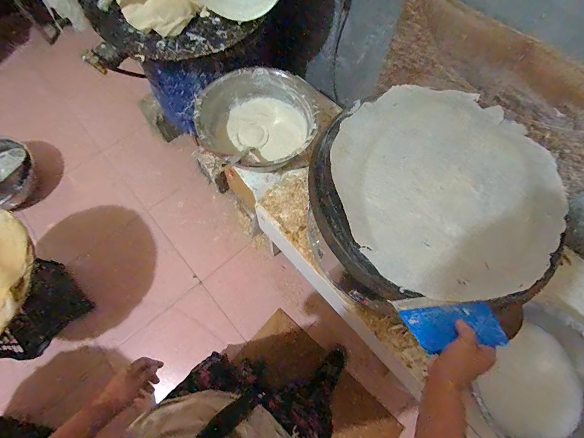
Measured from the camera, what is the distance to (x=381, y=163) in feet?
2.060

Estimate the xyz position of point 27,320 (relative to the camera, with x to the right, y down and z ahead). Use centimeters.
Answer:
(-116.0, 44.5, 125.6)

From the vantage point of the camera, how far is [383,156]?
0.635 meters

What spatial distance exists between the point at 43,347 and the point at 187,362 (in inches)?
24.35

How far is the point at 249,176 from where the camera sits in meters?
0.951

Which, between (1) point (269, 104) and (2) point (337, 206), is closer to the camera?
(2) point (337, 206)

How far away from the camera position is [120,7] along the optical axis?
885mm

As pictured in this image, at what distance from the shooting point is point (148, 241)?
63.75 inches

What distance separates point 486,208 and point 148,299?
4.613 ft

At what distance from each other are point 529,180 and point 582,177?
10.72 inches

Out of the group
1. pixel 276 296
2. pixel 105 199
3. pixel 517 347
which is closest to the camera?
pixel 517 347

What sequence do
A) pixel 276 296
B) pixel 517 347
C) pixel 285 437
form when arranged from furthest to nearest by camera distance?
pixel 276 296, pixel 517 347, pixel 285 437

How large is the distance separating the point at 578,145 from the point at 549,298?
1.407ft

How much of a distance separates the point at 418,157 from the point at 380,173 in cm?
9.8

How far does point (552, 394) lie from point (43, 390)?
5.741 feet

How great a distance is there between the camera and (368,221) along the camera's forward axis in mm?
572

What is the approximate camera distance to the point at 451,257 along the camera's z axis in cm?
55.5

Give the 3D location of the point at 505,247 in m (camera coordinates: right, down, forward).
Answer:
(0.415, 0.055, 0.554)

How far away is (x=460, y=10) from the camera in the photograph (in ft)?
2.365

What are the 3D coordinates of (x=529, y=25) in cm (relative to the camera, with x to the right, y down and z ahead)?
(53.6, -43.7, 64.4)

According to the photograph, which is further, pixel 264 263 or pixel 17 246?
pixel 264 263

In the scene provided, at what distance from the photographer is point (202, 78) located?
41.32 inches

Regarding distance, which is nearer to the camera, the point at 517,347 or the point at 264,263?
the point at 517,347
